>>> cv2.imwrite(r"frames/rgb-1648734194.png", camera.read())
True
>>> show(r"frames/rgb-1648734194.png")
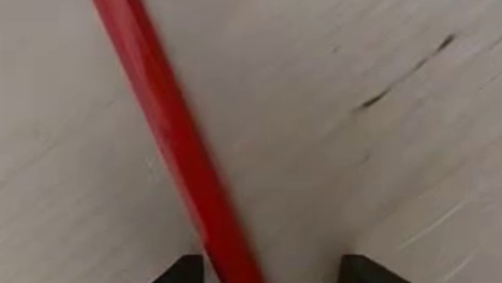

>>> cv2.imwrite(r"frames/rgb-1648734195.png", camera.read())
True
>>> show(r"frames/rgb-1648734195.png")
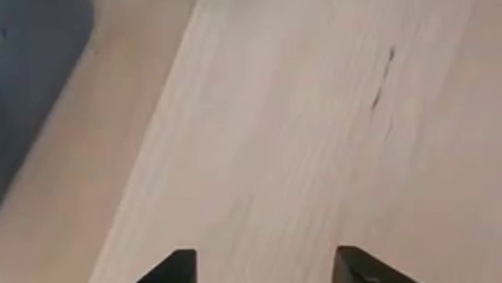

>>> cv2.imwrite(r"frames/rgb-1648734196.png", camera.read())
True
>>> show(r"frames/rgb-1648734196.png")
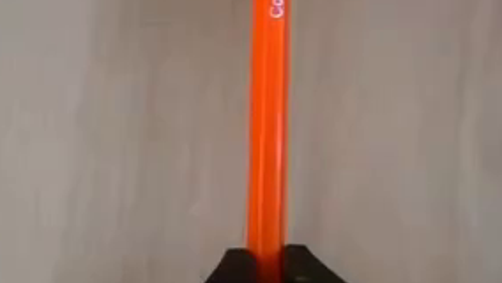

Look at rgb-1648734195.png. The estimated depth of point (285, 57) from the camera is 8.2 inches.
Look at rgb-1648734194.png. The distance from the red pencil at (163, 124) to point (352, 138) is 1.2 inches.
